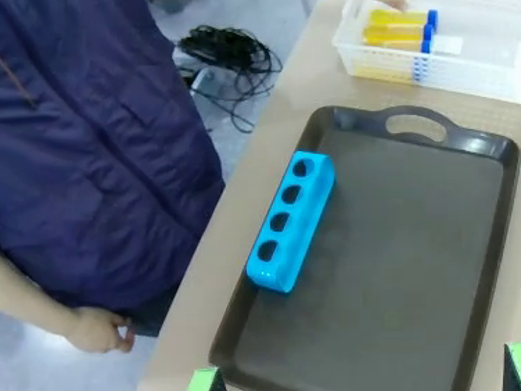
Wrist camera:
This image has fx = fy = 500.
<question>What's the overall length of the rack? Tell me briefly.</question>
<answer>Best guess, 175 mm.</answer>
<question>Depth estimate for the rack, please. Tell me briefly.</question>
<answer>About 576 mm.</answer>
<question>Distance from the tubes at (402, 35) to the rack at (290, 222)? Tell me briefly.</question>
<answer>About 358 mm apart.</answer>
